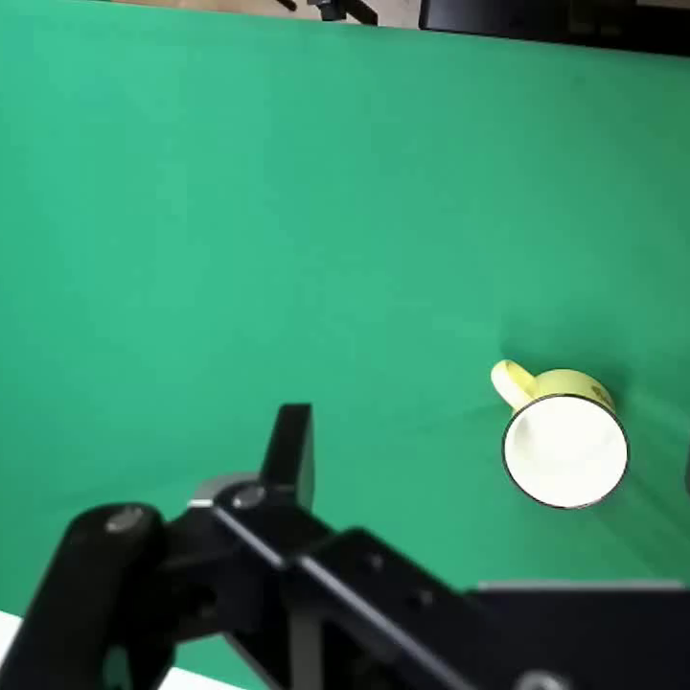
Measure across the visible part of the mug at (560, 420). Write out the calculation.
True span ≈ 11.0 cm
Edges: (553, 370), (573, 508)
Span in the image = √((573 - 553)² + (508 - 370)²) = 139 px
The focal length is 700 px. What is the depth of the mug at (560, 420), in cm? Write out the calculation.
Distance = focal length × true span / span in the image = 700 × 11.0 / 139 = 55.4 cm
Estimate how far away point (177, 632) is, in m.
0.114
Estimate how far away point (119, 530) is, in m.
0.103
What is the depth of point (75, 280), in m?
0.700
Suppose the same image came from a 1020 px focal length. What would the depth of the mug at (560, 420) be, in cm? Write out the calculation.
Distance = focal length × true span / span in the image = 1020 × 11.0 / 139 = 80.7 cm
